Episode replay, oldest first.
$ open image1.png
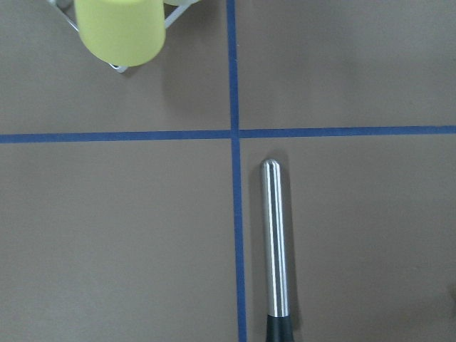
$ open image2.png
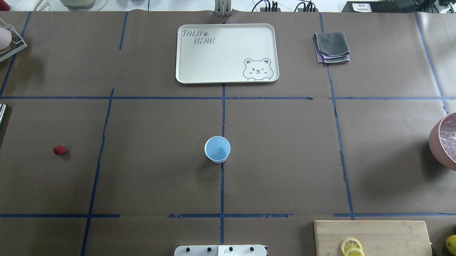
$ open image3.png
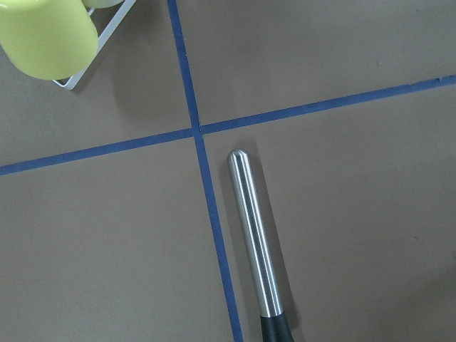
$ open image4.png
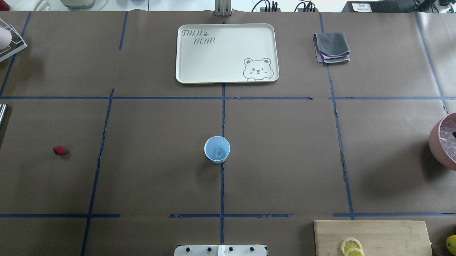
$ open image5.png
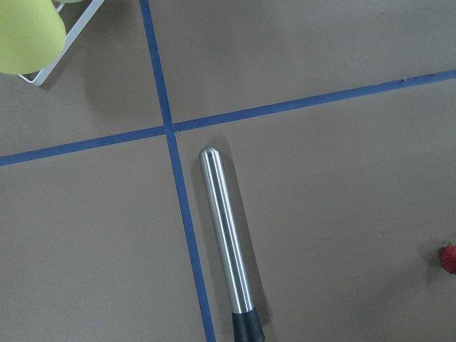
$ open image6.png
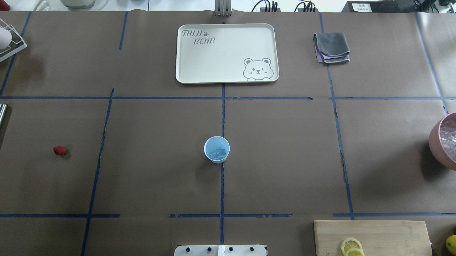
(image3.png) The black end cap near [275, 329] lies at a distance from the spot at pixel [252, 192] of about 14.1 cm.
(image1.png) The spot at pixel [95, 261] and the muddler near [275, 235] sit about 21.9 cm from each other.
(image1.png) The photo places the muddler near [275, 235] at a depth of 38.8 cm.
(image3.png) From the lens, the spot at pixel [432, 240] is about 35.1 cm away.
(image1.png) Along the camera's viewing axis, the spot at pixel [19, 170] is 40.3 cm out.
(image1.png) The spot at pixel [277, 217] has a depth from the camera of 38.8 cm.
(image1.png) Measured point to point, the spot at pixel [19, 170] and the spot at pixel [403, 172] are 45.7 cm apart.
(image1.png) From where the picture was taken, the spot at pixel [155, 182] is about 39.8 cm away.
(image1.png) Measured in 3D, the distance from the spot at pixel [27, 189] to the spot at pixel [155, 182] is 15.8 cm.
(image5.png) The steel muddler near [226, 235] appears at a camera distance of 34.9 cm.
